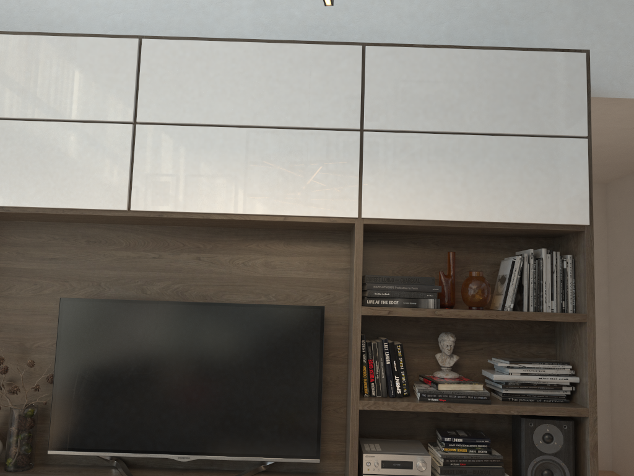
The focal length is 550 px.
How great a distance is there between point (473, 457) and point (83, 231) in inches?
82.2

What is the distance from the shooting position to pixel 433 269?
2.68 m

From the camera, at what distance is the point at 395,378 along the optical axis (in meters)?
2.40

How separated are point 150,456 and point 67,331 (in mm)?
679

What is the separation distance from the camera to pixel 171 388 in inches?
97.9

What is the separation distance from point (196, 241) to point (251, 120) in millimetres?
672

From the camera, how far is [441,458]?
236 cm

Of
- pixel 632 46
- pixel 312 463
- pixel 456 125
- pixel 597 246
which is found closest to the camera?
pixel 456 125

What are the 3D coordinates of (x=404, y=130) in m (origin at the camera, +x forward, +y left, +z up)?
(2.41, -0.39, 0.47)

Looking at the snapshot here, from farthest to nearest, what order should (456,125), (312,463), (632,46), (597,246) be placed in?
(597,246) > (632,46) > (312,463) > (456,125)

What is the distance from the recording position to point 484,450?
93.9 inches

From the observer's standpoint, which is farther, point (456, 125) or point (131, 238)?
point (131, 238)

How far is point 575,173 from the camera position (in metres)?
2.39

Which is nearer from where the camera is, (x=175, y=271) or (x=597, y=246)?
(x=175, y=271)

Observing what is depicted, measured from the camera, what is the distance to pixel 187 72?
2438 mm

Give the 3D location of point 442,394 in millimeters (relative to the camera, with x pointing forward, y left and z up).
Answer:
(2337, -536, -665)

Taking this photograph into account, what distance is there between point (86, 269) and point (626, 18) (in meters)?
3.01

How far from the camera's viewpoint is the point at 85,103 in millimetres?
2421

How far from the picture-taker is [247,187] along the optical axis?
7.82 feet

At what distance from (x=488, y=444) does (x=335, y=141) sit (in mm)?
1487

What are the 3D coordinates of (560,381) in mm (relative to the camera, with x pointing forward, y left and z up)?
(2382, -1054, -622)

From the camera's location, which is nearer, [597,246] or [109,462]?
[109,462]

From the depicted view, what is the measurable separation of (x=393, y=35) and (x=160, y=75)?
1194mm
